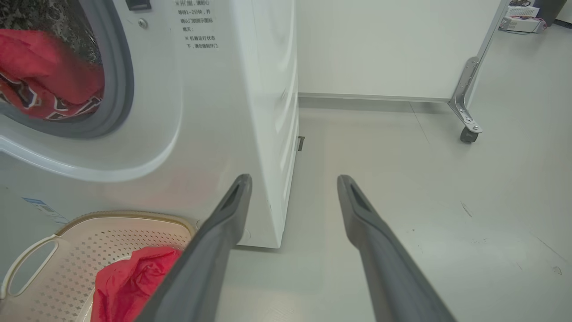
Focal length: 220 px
[request] In terms of distance to the camera, which is greater: the spot at (376, 52) or the spot at (146, 15)?
[reply] spot at (376, 52)
[request] Quick sanity check: the spot at (351, 32) more than 90 centimeters out from the camera? Yes or no?
[reply] No.
[request] distance camera the spot at (407, 206)
Use centimeters. No need to be exact. Just the number.
[reply] 56
[request] What's the camera depth reading for the spot at (360, 300) in centimeters? No need to be exact. Just the number.
[reply] 41
[request] I'd like the distance from the camera to the spot at (521, 116). Use centimeters. No need to be exact. Just the number.
[reply] 81
[request] Any idea how far the spot at (351, 32) is from the spot at (146, 15) in centimeters? No need to be exact. Just the number.
[reply] 69
[request] For this image, determine the depth of the spot at (408, 83). Use centimeters. No need to be exact. Just the number.
[reply] 80
